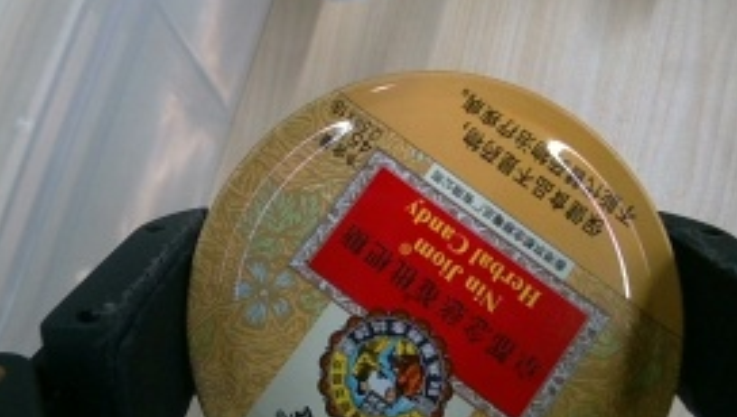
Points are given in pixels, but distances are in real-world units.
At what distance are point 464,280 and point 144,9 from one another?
0.186 m

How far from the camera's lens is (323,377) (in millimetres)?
78

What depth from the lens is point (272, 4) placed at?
21.7 centimetres

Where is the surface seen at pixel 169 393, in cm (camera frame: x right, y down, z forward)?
(-2.7, 2.5, 7.9)

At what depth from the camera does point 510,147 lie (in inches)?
3.17

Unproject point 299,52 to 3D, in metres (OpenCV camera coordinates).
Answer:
(-0.025, -0.057, 0.214)

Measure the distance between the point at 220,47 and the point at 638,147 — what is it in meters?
0.154

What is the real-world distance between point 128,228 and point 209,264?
0.134 metres

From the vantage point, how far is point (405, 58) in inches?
8.43

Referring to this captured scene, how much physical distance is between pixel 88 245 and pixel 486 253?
0.539 ft

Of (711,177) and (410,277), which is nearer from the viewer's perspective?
(410,277)

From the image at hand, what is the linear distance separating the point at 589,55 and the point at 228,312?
7.18 inches

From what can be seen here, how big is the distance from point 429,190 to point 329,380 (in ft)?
0.094

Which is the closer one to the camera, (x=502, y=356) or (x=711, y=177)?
(x=502, y=356)

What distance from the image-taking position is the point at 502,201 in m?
0.080

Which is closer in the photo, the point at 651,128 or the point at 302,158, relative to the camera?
the point at 302,158

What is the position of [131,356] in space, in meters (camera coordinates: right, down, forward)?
(-0.028, 0.017, 0.068)

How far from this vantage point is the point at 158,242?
84mm

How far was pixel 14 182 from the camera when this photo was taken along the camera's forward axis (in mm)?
203

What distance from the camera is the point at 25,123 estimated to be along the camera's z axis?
20.7 cm

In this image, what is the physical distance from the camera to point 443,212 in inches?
3.13
